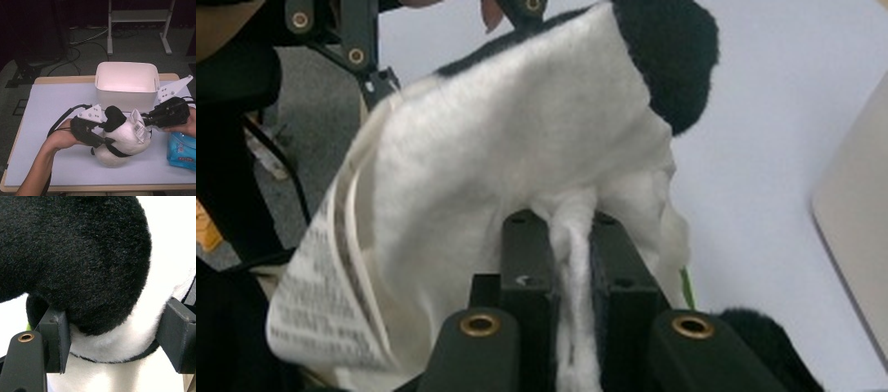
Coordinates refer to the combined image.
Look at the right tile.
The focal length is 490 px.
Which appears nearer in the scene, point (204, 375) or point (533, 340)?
point (533, 340)

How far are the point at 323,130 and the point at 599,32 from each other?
144.7 centimetres

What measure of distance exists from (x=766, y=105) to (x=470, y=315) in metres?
0.42

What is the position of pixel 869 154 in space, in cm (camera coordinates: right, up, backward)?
(18.5, 2.3, -28.6)

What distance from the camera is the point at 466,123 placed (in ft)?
0.29

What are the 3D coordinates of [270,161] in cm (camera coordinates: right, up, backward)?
(-70.7, 9.0, -121.2)

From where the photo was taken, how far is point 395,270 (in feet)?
0.33

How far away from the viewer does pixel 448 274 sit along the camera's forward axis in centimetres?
10.6

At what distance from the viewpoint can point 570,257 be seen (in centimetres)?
9.5

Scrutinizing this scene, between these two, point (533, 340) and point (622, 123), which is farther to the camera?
point (622, 123)

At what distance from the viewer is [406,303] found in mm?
106

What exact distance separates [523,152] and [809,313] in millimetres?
290

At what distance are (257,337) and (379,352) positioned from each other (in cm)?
35.0

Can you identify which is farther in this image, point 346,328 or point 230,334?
point 230,334

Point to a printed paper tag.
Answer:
[321,301]

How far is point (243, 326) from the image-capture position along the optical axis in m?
0.38

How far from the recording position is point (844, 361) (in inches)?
11.72

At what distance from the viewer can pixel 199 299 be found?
1.225 feet
